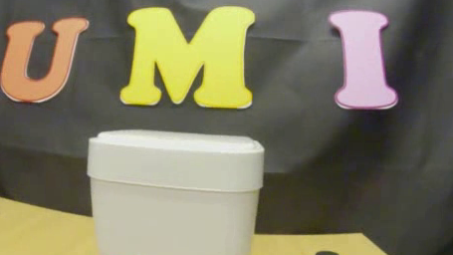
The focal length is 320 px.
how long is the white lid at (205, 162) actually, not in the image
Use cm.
18.4cm
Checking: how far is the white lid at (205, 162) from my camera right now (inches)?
12.2in
